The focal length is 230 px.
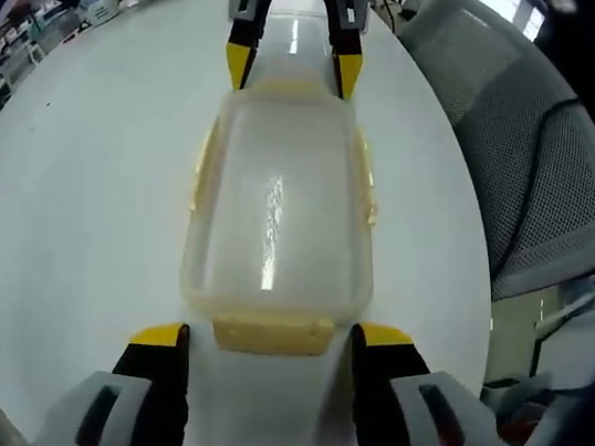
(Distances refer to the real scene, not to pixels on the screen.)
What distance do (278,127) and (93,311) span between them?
0.651 ft

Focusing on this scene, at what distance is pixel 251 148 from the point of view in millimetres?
163

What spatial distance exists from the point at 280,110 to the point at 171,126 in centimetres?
9.5

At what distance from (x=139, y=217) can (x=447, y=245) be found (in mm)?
224

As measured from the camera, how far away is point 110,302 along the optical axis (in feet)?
0.37

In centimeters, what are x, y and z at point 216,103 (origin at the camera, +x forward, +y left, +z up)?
(18.1, 7.1, 10.6)

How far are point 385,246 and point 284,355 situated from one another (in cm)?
9.2

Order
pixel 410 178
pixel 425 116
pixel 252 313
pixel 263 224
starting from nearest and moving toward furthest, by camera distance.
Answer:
1. pixel 252 313
2. pixel 263 224
3. pixel 410 178
4. pixel 425 116

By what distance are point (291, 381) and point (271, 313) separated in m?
0.04

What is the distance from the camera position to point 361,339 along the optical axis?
0.310 feet

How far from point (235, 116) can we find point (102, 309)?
18.0cm

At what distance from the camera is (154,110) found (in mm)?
176

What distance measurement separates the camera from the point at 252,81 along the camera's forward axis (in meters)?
0.20

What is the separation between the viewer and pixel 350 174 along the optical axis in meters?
0.16

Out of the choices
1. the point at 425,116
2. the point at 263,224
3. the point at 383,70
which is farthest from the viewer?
the point at 383,70

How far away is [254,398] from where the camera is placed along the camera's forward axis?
10.5 cm

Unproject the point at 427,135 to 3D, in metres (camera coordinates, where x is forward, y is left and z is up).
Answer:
(0.191, -0.127, 0.083)

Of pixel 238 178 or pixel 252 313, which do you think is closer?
pixel 252 313

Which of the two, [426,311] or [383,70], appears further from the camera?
[383,70]

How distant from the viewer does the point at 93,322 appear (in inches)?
4.18

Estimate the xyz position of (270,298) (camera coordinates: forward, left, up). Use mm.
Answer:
(128, 15, -43)

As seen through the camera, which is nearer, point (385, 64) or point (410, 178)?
point (410, 178)

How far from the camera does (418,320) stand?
5.09 inches
